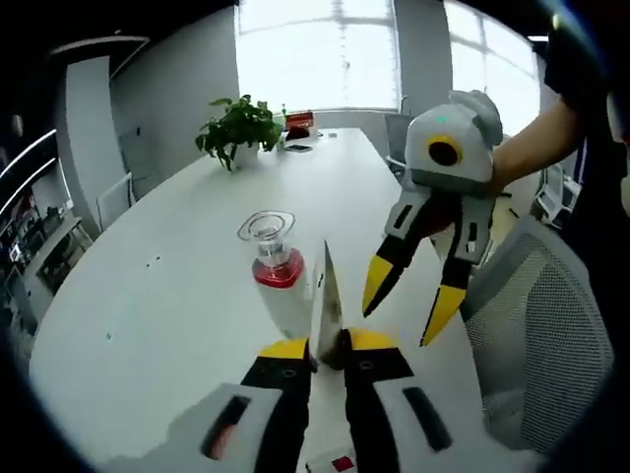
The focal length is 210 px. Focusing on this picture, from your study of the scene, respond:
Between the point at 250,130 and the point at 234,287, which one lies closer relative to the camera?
the point at 234,287

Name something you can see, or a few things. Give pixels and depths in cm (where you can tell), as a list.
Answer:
- pump bottle [277,266]: 16.0 cm
- white table [177,296]: 29.8 cm
- white tube [328,296]

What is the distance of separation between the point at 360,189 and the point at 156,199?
33.74 inches

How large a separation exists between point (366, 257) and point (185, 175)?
41.68 inches

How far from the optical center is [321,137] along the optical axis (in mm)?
1308

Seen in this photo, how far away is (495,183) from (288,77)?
7.956ft

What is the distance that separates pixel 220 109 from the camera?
6.309 ft

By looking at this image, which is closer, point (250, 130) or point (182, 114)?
point (250, 130)

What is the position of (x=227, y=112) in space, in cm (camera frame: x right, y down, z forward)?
(-38.6, -51.6, 70.2)

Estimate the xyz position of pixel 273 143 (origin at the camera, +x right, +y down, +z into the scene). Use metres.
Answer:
(-0.221, -0.435, 0.898)

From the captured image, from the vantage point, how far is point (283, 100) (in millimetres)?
1955

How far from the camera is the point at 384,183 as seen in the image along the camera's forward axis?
0.595 meters

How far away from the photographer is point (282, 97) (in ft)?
6.337

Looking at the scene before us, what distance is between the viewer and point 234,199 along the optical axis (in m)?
0.585

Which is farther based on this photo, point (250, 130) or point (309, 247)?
point (250, 130)

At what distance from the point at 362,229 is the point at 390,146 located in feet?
4.390

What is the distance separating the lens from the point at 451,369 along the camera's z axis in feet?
0.581

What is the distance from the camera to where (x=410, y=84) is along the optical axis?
165.2cm
